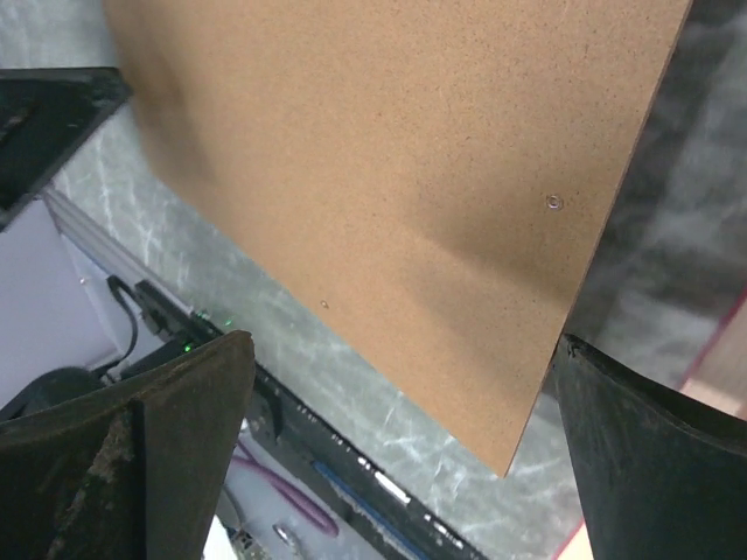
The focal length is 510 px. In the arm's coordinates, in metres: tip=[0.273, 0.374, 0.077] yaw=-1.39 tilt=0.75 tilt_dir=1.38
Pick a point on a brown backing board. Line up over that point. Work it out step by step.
Brown backing board: pixel (395, 139)
Spot straight below the gripper: (462, 294)
Error right in the image ≈ -0.029 m
Error up in the image ≈ 0.046 m
Image right, in the arm's axes = (cos(yaw), sin(yaw)) = (cos(-1.39), sin(-1.39)) = (0.180, -0.984)
Image up, in the arm's axes = (-sin(yaw), cos(yaw)) = (0.984, 0.180)
Move = error right × image right + error up × image up = -0.029 × (0.180, -0.984) + 0.046 × (0.984, 0.180) = (0.040, 0.037) m
Target = tip + move = (0.273, 0.374) + (0.040, 0.037) = (0.313, 0.411) m
Distance to move = √(0.040² + 0.037²) = 0.054 m
Already lined up (within 0.02 m)? 0.054 ≥ 0.02, so no
